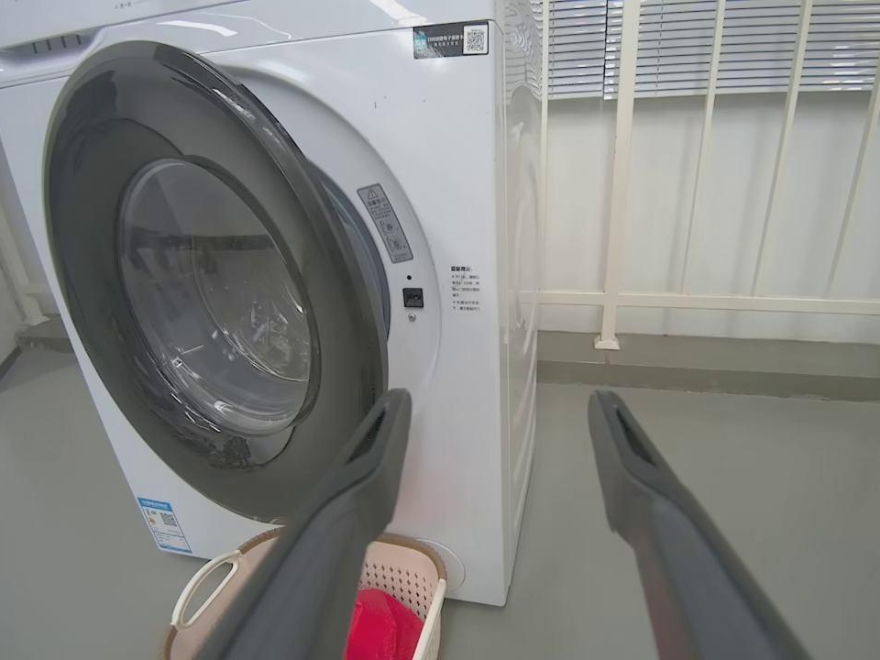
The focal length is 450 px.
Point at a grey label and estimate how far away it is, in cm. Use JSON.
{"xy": [373, 198], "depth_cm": 45.9}
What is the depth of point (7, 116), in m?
0.498
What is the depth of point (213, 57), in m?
0.437
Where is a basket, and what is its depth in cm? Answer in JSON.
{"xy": [401, 562], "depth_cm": 56.9}
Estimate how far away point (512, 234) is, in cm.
50.6
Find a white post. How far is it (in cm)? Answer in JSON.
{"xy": [630, 26], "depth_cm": 101.0}
